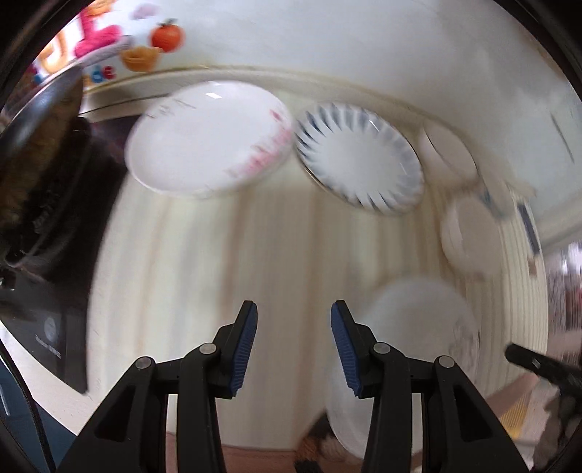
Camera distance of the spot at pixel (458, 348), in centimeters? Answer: Around 20.8 cm.
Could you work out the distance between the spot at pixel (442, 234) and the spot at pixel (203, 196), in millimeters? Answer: Around 330 mm.
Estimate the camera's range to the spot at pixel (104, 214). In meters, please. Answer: Around 0.219 m.
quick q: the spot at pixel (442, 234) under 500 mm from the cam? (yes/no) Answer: Yes.
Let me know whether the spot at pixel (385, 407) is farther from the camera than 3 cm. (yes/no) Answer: Yes.
